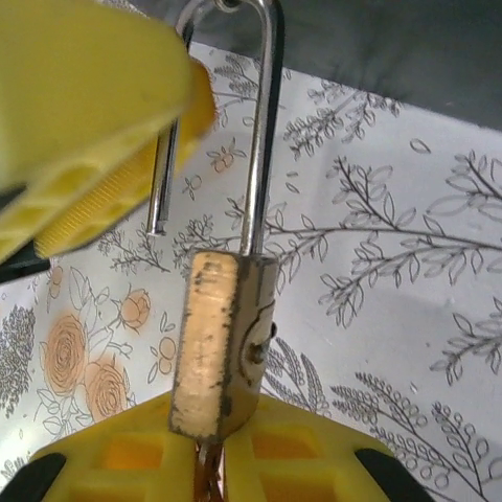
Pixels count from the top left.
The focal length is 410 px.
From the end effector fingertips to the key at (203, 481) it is 25mm.
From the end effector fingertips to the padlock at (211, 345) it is 35mm.
